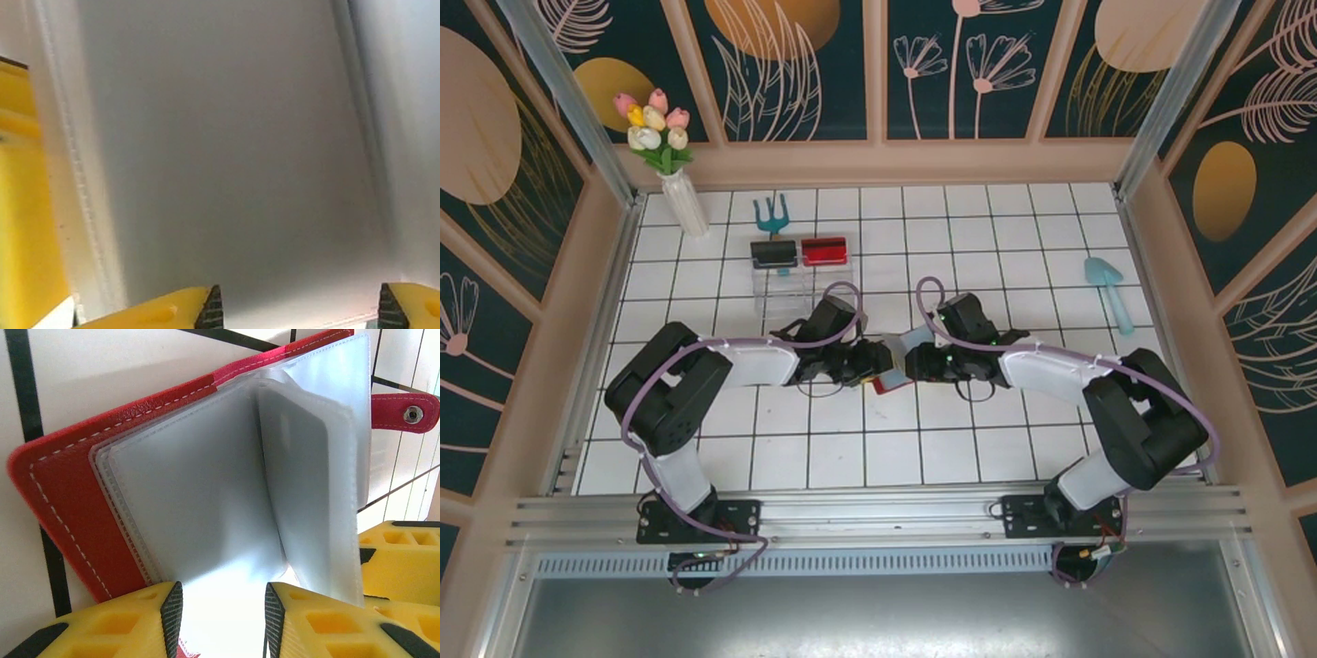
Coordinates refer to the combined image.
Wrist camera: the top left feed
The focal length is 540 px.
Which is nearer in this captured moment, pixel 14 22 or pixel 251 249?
pixel 251 249

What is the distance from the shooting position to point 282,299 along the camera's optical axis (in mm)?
117

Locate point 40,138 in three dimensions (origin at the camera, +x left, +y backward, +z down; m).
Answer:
(0.032, -0.101, -0.005)

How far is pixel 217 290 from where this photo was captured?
93mm

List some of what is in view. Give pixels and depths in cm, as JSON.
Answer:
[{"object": "grey card", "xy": [207, 97], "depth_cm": 10.7}]

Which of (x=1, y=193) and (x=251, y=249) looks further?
(x=251, y=249)

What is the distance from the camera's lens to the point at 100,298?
0.103m

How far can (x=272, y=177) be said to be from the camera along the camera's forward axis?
0.114 metres

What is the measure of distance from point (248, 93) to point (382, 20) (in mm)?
33

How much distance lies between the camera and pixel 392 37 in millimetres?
109

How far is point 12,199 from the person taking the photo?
9.3 cm

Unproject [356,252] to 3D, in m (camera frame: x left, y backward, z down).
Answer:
(-0.031, -0.120, 0.020)

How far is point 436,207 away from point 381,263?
19 millimetres

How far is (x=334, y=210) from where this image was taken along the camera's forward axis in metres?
0.118

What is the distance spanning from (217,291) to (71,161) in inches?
1.34

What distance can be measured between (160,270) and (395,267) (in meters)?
0.053

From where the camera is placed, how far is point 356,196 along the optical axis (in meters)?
0.119

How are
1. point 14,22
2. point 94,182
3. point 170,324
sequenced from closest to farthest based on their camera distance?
point 170,324
point 94,182
point 14,22
